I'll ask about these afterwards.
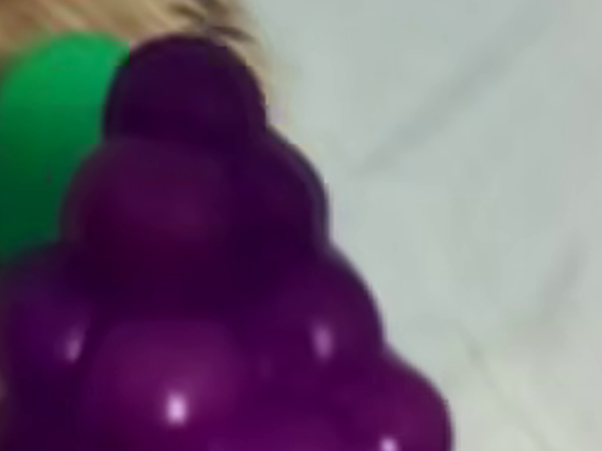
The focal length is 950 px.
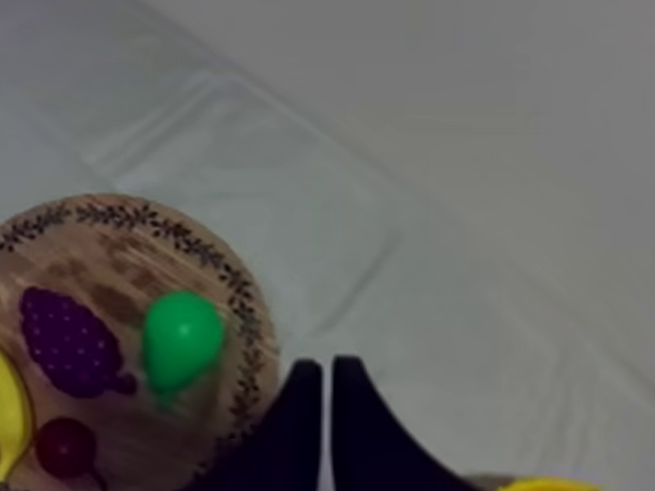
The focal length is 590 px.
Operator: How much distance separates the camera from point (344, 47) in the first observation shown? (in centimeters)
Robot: 37.4 cm.
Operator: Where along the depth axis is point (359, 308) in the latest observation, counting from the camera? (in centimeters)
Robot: 52.2 cm.
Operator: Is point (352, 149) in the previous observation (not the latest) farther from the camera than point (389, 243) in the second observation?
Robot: Nope.
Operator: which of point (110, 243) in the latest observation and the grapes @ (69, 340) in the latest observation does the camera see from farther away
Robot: Point (110, 243) in the latest observation.
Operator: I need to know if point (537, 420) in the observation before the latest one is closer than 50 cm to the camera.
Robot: Yep.
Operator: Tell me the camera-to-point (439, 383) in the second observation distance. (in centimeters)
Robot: 50.4 cm.
